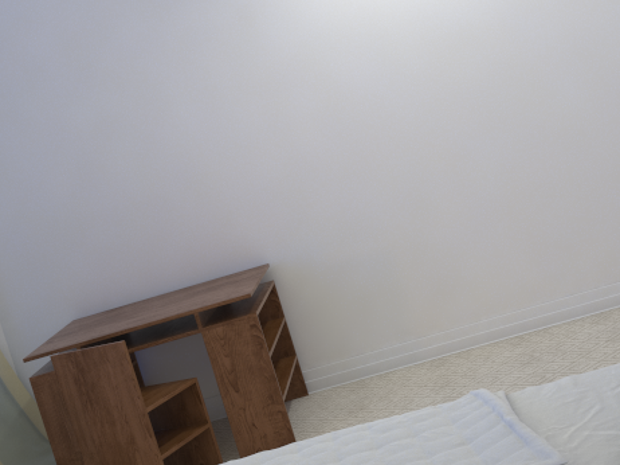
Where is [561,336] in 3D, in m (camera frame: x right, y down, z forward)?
(1.03, 0.42, 4.87)

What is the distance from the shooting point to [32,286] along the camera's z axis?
206 inches

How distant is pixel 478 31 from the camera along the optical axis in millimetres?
4978

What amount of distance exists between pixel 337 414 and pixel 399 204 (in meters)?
0.95

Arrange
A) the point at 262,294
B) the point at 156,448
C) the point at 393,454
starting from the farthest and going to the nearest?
the point at 262,294, the point at 156,448, the point at 393,454

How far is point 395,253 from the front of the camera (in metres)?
5.12

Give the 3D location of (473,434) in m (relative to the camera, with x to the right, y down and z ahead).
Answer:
(0.29, 0.36, 2.14)

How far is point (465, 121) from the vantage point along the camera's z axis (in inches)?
198

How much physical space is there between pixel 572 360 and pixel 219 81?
1.87 metres

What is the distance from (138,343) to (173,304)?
27 cm

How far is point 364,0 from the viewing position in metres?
4.99

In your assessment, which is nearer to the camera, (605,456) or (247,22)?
(605,456)

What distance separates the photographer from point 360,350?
518cm

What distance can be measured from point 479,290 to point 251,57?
1.40 metres

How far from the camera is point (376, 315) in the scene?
203 inches

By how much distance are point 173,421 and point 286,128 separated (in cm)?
136

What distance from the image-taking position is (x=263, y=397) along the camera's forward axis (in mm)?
4443

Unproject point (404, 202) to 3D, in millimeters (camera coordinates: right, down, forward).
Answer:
(404, -130, 5084)

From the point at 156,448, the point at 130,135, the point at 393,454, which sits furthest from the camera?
the point at 130,135

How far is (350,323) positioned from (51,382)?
1346 mm

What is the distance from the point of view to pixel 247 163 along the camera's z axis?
5101 millimetres

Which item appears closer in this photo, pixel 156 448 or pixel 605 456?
pixel 605 456

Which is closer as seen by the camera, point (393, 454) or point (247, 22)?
point (393, 454)
